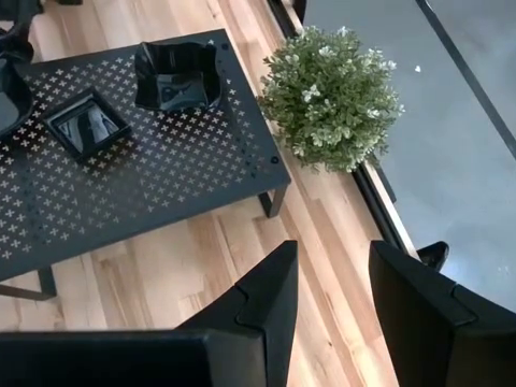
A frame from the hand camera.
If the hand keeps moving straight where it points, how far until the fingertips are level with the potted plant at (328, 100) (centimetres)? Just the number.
32.4
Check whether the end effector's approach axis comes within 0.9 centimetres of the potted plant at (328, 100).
no
